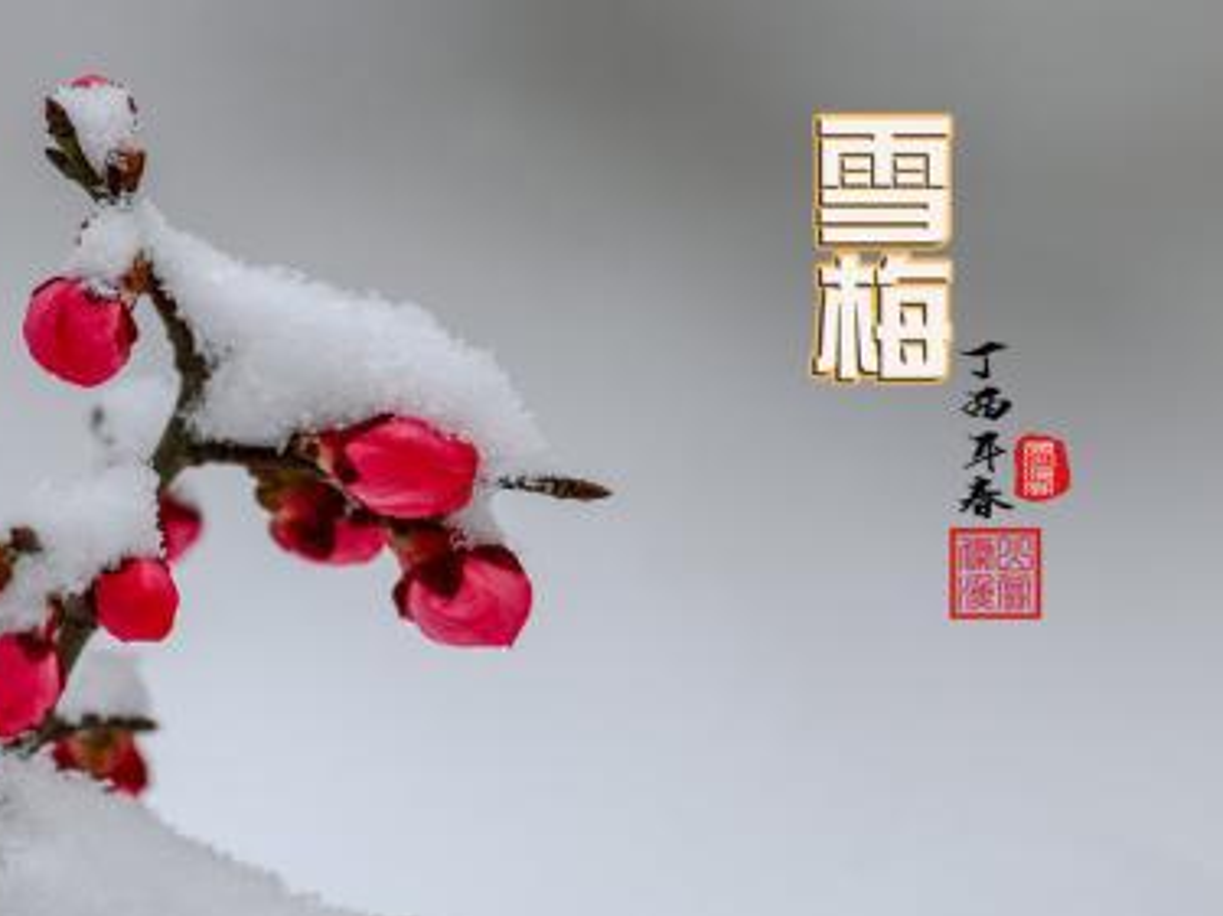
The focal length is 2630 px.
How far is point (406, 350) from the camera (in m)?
0.200
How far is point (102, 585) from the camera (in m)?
0.193
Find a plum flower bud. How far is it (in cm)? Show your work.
Position in the image: (402, 467)
Endpoints: (321, 451), (471, 480)
Apparent span = √((471 − 321)² + (480 − 451)²) = 153 px
Real span ≈ 1.1 cm
Depth = focal length × real span / apparent span = 2630 × 1.1 / 153 = 18.9 cm
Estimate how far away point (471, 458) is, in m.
0.190
